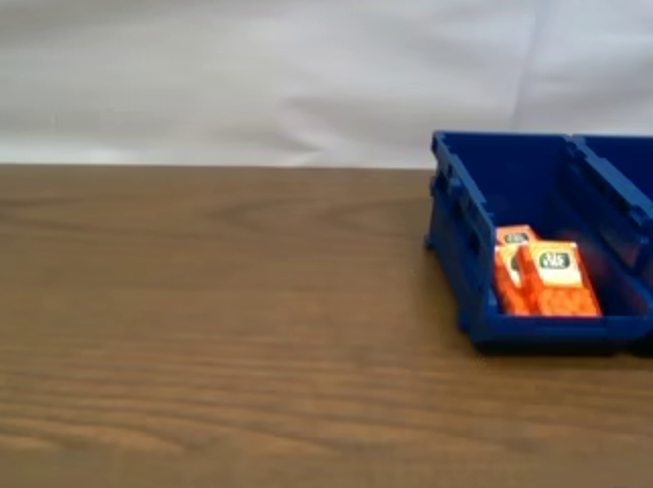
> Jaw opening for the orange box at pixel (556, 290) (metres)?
About 0.036 metres.
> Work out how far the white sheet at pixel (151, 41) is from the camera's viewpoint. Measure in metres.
About 0.535 metres.
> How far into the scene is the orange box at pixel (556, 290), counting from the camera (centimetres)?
About 38.0 centimetres.
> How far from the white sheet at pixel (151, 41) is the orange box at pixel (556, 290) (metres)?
About 0.365 metres.
